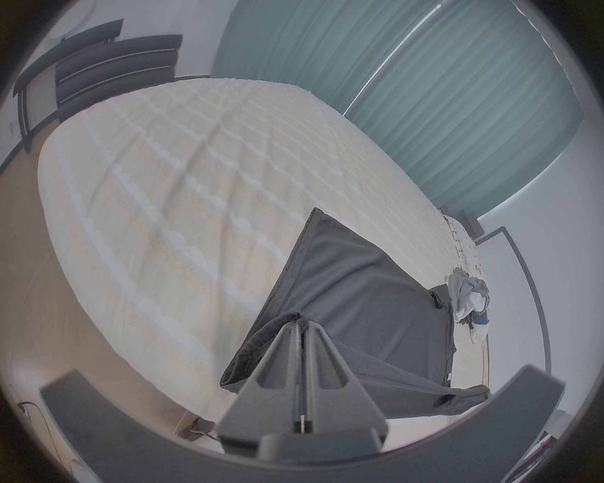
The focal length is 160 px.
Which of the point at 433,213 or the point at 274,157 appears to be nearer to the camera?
the point at 274,157

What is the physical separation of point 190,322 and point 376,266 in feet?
1.020

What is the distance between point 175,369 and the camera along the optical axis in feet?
0.352

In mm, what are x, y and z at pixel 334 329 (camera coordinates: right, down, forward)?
(46, 118, 200)

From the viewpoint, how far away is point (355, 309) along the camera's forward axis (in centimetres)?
23.3

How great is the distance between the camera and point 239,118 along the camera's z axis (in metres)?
0.341

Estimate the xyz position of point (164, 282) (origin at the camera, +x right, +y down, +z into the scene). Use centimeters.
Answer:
(-14.5, 4.4, 14.0)

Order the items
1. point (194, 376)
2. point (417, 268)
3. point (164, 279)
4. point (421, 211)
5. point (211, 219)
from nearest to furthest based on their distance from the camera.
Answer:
point (194, 376), point (164, 279), point (211, 219), point (417, 268), point (421, 211)

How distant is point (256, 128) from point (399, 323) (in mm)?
540

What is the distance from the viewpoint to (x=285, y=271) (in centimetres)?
21.6

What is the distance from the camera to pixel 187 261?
16.3 cm

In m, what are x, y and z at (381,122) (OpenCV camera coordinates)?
(0.684, -1.010, 1.108)

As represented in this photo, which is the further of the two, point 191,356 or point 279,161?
point 279,161

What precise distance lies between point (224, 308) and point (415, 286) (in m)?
0.414

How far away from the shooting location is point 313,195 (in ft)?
1.058

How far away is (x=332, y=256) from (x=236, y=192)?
184 millimetres

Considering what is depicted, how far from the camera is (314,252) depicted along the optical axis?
25.3 centimetres

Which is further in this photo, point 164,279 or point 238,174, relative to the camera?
point 238,174

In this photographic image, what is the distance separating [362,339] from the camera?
0.210 meters

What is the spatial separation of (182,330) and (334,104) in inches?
66.17

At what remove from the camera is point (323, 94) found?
111.3cm

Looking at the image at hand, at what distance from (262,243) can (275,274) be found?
0.045 meters

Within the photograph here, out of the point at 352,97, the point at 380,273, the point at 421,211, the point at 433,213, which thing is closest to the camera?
the point at 380,273
